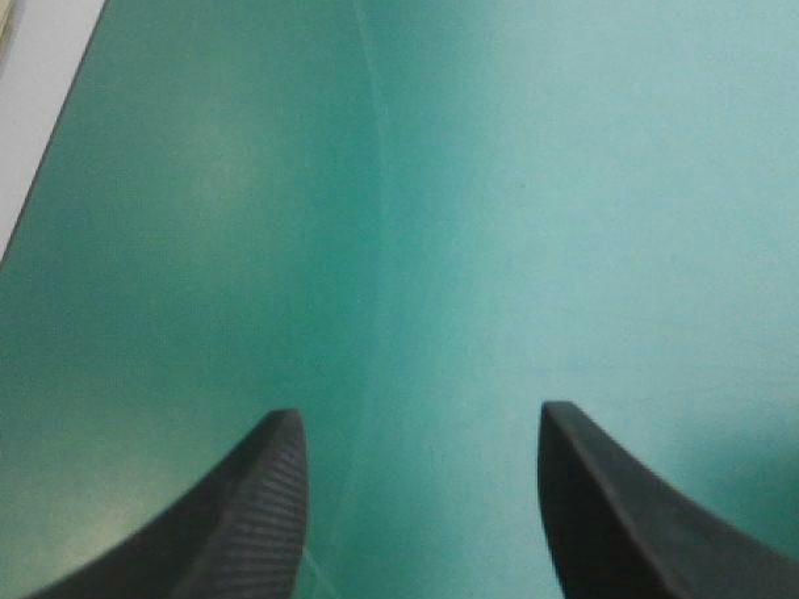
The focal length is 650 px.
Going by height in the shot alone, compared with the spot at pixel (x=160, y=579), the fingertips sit higher.
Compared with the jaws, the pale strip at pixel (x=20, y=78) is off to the left.
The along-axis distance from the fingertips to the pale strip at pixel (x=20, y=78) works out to 29.5 centimetres.
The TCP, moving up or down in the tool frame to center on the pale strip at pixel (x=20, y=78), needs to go 4.8 centimetres up.
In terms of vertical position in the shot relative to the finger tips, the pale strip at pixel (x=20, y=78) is further up.
